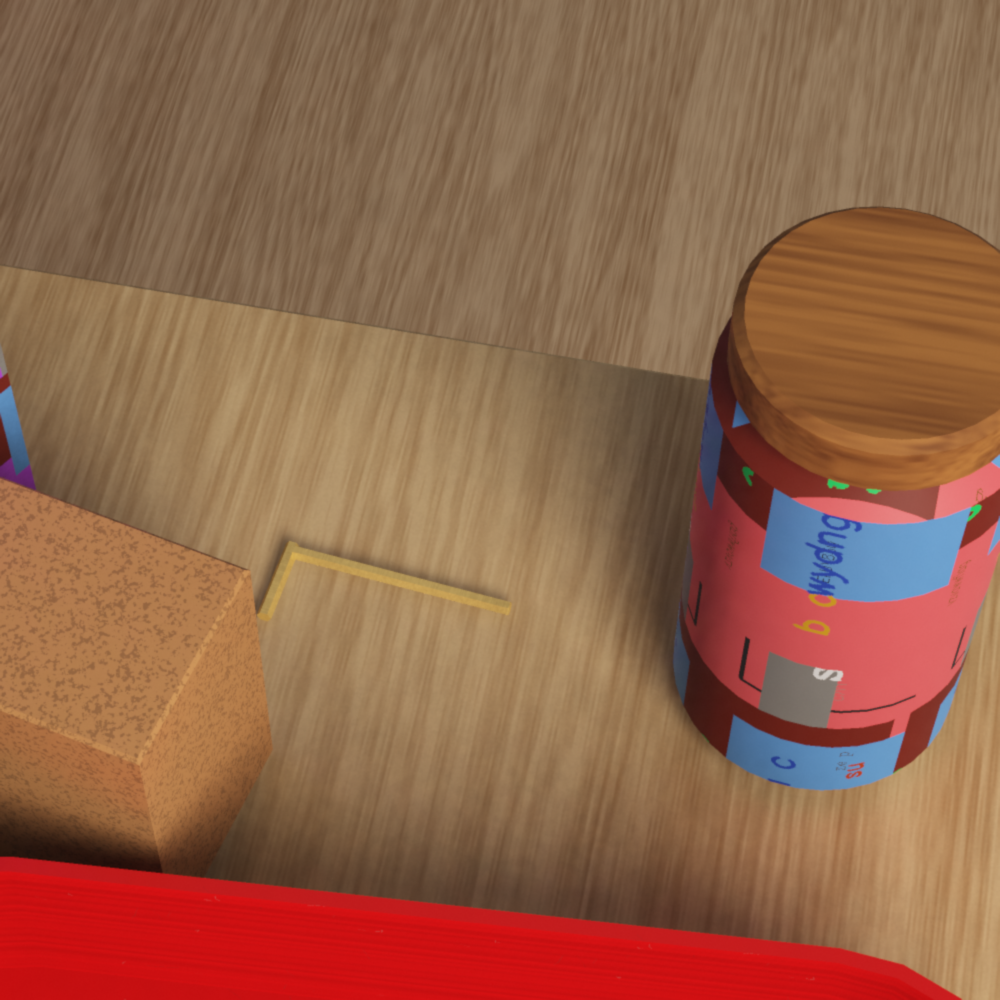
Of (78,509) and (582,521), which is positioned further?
(582,521)

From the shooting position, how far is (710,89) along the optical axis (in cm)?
184.6

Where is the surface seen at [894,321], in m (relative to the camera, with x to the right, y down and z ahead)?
(0.071, -0.032, 0.465)

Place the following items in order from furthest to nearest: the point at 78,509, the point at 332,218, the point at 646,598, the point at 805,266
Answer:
the point at 332,218
the point at 646,598
the point at 78,509
the point at 805,266

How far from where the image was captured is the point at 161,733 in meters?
0.482

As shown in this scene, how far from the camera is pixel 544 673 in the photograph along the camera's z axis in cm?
57.3

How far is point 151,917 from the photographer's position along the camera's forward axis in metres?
0.502

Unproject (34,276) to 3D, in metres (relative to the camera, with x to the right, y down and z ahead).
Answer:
(-0.114, -0.055, 0.633)

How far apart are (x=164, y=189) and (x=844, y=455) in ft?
4.530

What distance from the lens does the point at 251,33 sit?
73.67 inches

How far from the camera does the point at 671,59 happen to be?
186.2 centimetres

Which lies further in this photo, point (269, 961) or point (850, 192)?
point (850, 192)

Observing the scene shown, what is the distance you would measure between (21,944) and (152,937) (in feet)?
0.096

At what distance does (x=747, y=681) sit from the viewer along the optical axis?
20.68 inches

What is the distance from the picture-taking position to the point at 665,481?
60.2 cm

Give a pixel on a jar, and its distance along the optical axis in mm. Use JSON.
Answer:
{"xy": [844, 498], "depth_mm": 465}

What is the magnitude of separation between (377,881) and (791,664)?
0.102 metres

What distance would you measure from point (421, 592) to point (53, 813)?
108 mm
